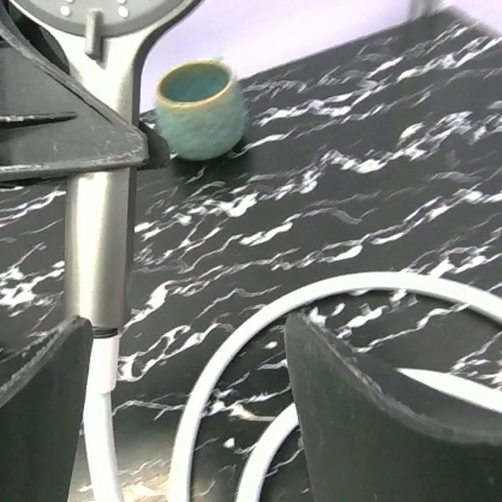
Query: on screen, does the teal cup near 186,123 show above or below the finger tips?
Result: Above.
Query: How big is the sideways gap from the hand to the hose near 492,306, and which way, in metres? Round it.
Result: 0.25 m right.
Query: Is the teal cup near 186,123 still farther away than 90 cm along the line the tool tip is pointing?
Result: No.
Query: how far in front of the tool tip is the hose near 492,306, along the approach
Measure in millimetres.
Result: Approximately 133 mm.
